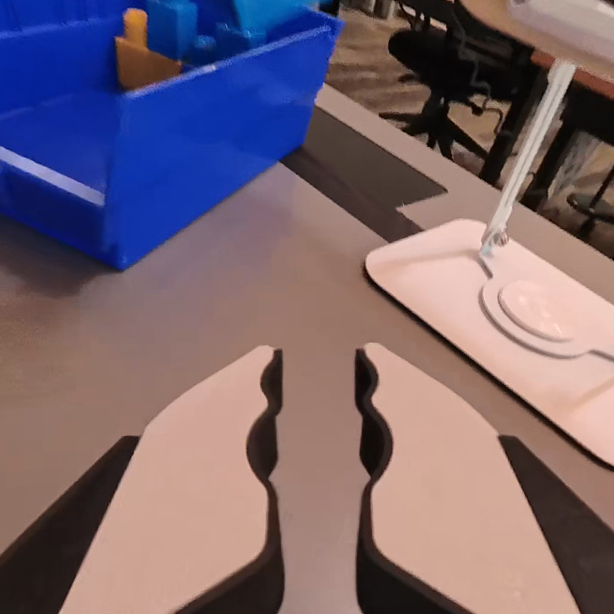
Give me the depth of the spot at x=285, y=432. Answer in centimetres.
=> Depth: 23.7 cm.
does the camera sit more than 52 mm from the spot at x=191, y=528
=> yes
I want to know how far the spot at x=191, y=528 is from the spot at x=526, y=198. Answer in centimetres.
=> The distance is about 208.6 cm.
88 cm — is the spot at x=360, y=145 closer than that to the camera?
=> yes
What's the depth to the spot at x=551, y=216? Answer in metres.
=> About 2.364 m.
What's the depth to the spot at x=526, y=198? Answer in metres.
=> Roughly 1.928 m from the viewpoint.
